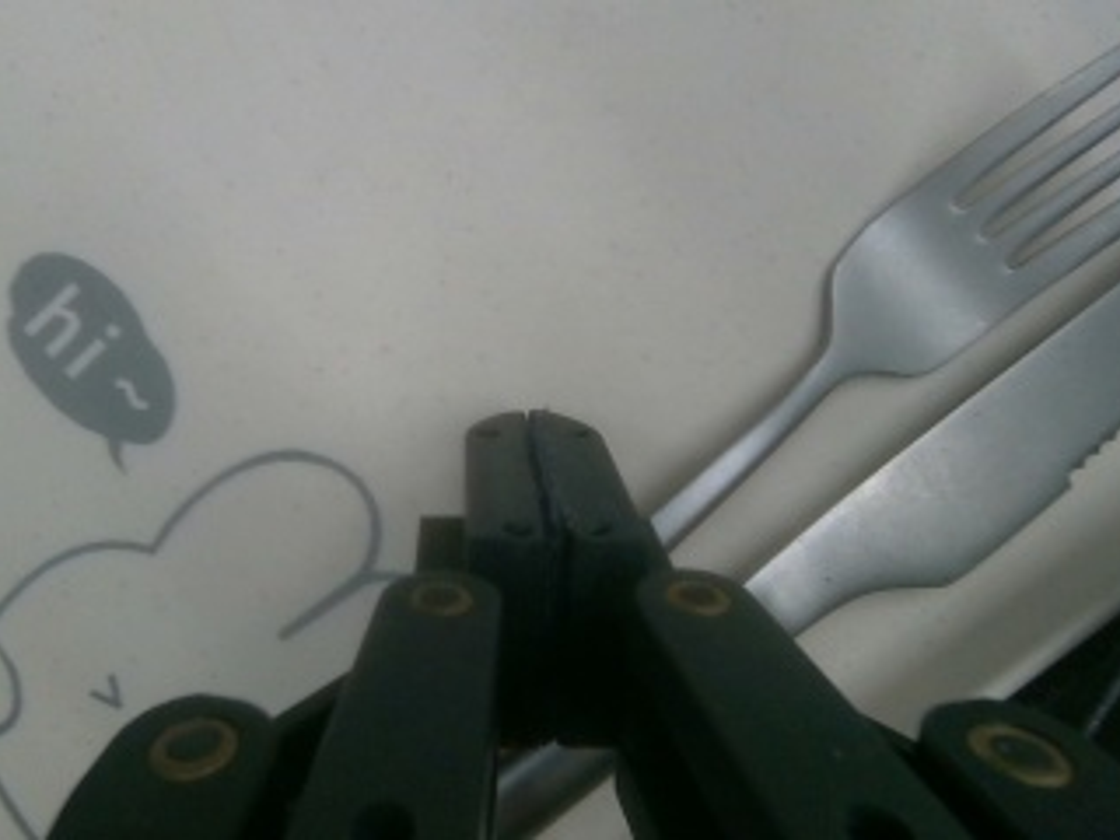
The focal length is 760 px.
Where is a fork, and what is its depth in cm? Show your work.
Pixel: (957, 253)
Edges: (887, 211), (976, 336)
Size in pixels = sqrt((976 - 887)^2 + (336 - 211)^2) = 153 px
True size ≈ 2.4 cm
Distance from the camera = focal length * true size / size in pixels = 760 * 2.4 / 153 = 11.9 cm
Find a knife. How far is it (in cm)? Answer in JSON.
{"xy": [974, 477], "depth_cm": 11.3}
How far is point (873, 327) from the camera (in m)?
0.12
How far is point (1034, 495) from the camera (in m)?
0.11
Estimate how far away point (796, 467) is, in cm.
11.5
